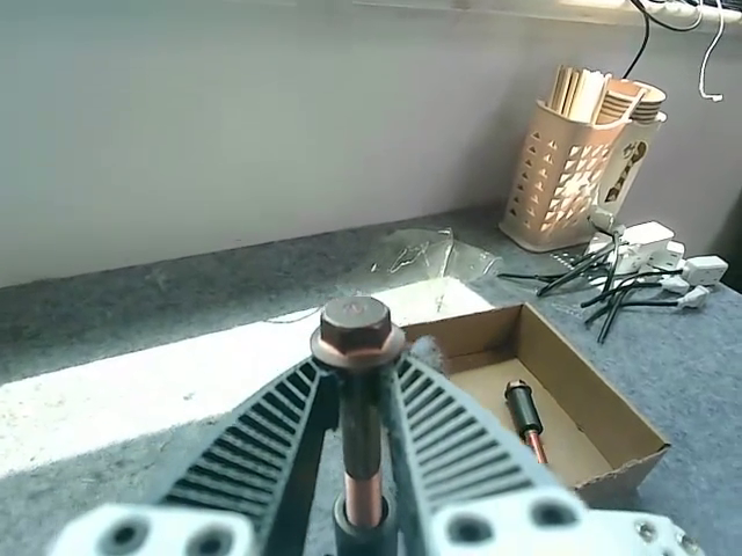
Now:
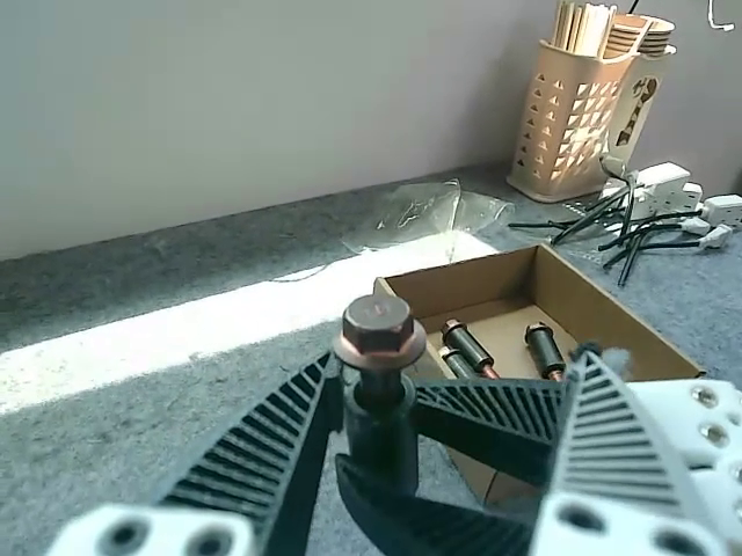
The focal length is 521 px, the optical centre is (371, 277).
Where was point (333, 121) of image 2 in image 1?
[335, 165]
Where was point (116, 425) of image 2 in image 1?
[110, 465]
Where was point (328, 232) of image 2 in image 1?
[324, 272]
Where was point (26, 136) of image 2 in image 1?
[39, 171]
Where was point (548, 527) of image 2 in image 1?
on the gripper
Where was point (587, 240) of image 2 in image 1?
[571, 293]
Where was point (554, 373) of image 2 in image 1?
[530, 432]
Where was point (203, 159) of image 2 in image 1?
[208, 197]
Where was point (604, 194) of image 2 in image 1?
[591, 248]
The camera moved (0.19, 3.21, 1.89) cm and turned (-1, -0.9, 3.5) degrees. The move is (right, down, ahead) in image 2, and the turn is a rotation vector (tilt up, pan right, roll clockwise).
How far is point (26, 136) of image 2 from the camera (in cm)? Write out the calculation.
Same point in image 1: (39, 171)
Lens distortion: small
Corrected for the turn = (39, 171) rotated by (1, 0.9, -3.5) degrees = (43, 183)
Disparity in y = 183 - 136 = 47 px
Pixels from centre = 183 - 277 = -94 px
Depth = (focal length · move down - pixels from centre · move ahead) / disparity = (521 · 3.21 - (-94) · 1.89) / 47 = (1672.41 - (-177.66)) / 47 = 1850.07 / 47 = 39.4 cm
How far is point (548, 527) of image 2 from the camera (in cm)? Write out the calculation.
Same point in image 1: it moves with the camera, so can't triangulate
Depth ≈ 7.2 cm
